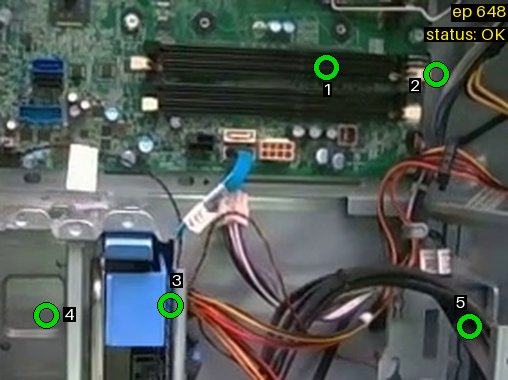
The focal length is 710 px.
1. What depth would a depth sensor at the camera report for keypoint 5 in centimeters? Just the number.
32.6
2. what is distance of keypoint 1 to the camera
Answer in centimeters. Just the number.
40.0
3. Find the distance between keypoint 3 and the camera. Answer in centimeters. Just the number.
25.8
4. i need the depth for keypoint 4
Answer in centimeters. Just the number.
39.4
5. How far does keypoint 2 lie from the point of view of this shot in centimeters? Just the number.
42.8
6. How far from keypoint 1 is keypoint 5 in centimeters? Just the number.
15.8
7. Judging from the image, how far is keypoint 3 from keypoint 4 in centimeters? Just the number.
16.5
